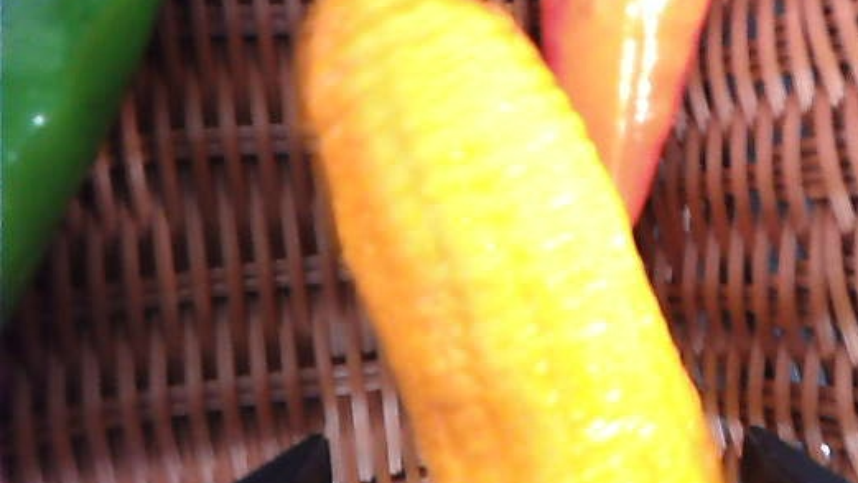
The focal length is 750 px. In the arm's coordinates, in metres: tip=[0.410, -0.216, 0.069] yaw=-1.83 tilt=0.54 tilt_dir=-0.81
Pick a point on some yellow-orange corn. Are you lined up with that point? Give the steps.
Yellow-orange corn: at (512, 371)
Going straight down, the gripper lands at: (545, 451)
Error right in the picture ≈ -0.009 m
Error up in the picture ≈ 0.013 m
Picture right, in the arm's axes = (cos(yaw), sin(yaw)) = (cos(-1.83), sin(-1.83)) = (-0.256, -0.967)
Picture up, in the arm's axes = (-sin(yaw), cos(yaw)) = (0.967, -0.256)
Move = error right · picture right + error up · picture up = -0.009 · (-0.256, -0.967) + 0.013 · (0.967, -0.256) = (0.015, 0.005) m
New position = tip + move = (0.410, -0.216) + (0.015, 0.005) = (0.425, -0.211) m
Length of the move = √(0.015² + 0.005²) = 0.016 m
Lined up (within 0.02 m)? 0.016 < 0.02, so yes
